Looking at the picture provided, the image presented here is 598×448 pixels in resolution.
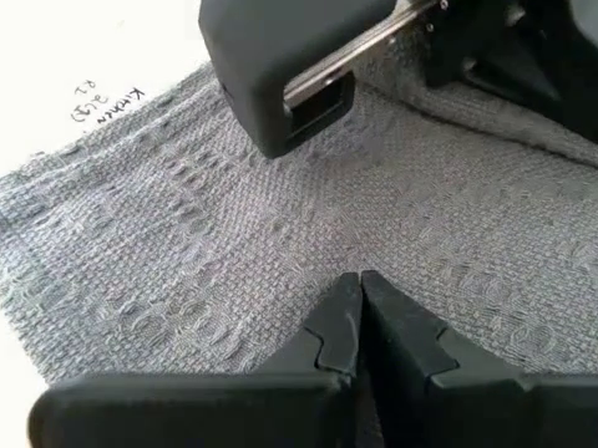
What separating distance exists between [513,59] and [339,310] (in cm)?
8.6

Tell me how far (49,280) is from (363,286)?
87 millimetres

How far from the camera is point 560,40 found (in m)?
0.10

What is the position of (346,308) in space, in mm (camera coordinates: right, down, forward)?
(10, 17, 82)

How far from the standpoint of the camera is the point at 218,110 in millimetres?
139

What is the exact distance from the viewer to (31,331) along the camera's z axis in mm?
110

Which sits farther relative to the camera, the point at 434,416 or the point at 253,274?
the point at 253,274

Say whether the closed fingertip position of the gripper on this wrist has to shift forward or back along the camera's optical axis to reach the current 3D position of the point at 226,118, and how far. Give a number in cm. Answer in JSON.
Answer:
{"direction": "forward", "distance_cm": 2.9}

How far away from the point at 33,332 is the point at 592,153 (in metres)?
0.17

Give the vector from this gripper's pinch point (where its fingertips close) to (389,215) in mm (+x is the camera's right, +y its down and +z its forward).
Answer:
(9, -23, 8)

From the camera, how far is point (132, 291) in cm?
11.3

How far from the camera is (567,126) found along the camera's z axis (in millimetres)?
113

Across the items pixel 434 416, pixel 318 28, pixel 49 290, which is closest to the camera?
pixel 434 416

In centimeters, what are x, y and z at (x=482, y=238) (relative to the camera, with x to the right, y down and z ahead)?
(5.2, 0.4, 11.1)

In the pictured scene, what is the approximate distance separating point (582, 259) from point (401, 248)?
5.0 centimetres

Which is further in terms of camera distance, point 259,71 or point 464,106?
point 464,106

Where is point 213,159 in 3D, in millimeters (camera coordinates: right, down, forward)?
(-27, -20, 131)

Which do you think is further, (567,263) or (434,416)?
(567,263)

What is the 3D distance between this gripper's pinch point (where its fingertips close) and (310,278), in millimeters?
16

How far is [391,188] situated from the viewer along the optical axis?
0.12m

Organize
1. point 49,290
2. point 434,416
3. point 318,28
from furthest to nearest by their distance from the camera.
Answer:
point 49,290, point 318,28, point 434,416

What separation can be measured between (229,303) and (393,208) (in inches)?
2.10

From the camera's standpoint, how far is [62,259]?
119mm

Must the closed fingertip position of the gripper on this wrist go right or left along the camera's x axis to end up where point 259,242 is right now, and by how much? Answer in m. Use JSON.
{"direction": "left", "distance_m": 0.029}

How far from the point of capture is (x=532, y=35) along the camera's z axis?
10.0 cm

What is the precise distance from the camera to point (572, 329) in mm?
98

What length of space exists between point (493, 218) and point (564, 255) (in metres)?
0.02
